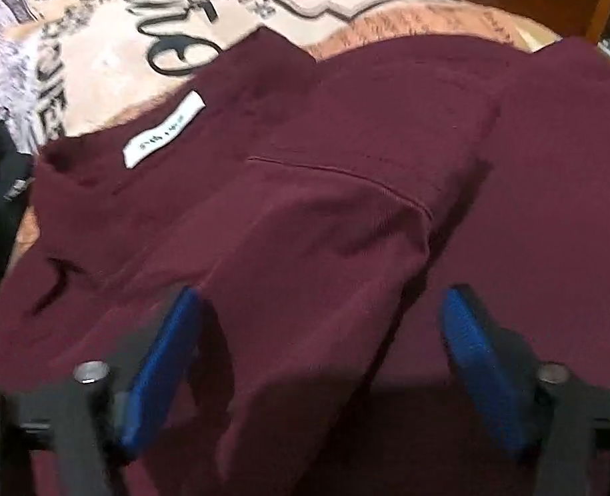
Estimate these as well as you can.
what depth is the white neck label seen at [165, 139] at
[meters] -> 0.229 meters
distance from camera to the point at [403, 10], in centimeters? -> 25.1 centimeters
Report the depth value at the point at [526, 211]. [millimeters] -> 150 millimeters
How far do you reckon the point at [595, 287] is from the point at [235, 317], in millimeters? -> 131 millimeters
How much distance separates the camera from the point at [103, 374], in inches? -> 2.8 inches
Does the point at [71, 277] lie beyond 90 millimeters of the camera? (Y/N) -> Y
